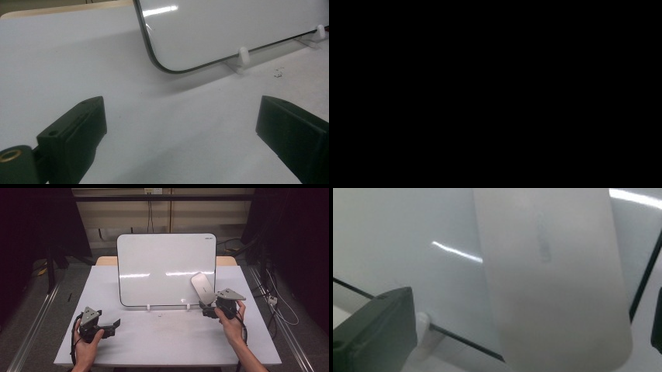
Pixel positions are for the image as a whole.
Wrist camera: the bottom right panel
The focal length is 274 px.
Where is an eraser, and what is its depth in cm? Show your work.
Location: (552, 256)
Edges: (484, 264), (617, 242)
Size in pixels = sqrt((617 - 484)**2 + (264 - 242)**2) = 135 px
True size ~ 6.2 cm
Distance = focal length * true size / size in pixels = 274 * 6.2 / 135 = 12.6 cm
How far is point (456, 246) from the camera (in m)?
0.163
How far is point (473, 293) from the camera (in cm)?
16.0
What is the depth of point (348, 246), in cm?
18.6
